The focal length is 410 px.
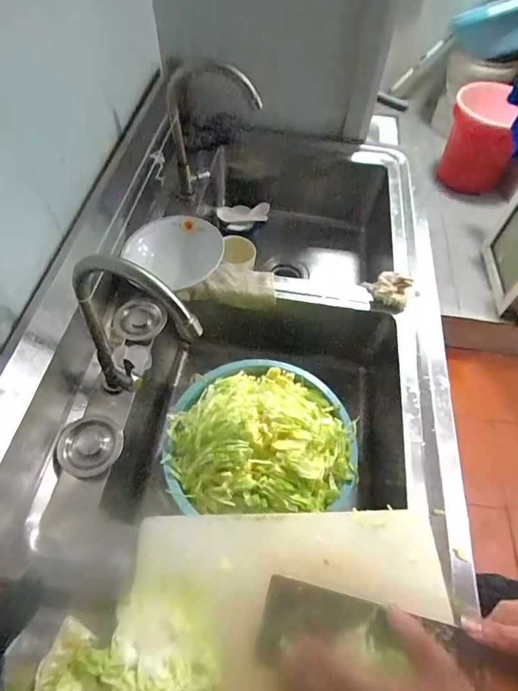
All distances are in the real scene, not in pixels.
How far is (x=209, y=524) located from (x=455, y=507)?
0.313m

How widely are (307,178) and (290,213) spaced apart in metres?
0.107

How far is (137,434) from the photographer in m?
0.737

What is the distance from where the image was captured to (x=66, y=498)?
20.42 inches

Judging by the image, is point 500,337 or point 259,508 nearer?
point 259,508

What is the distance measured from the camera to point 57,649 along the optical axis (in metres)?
0.408

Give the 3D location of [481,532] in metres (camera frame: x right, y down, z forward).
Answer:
(0.645, 0.542, 1.191)

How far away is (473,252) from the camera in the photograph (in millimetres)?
1513

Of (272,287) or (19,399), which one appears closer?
(19,399)

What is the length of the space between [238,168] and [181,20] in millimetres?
306

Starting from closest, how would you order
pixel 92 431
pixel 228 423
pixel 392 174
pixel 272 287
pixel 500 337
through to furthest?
pixel 92 431 < pixel 228 423 < pixel 272 287 < pixel 392 174 < pixel 500 337

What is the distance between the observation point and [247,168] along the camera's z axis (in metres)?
0.978

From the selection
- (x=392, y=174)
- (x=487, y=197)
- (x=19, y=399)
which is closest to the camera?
(x=19, y=399)

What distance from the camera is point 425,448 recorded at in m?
0.562

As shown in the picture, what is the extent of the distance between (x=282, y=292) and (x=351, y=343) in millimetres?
176

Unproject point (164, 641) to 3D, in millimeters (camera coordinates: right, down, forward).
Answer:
(-93, 292, 406)

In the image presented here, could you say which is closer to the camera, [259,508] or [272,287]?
[259,508]

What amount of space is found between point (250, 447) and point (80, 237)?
45.9cm

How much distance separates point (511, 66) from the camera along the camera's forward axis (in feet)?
4.503

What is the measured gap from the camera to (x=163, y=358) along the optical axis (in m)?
0.794

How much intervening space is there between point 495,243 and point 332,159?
2.681 feet

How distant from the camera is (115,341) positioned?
2.096 ft

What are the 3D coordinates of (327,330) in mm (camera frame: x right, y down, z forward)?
(126, -28, 761)
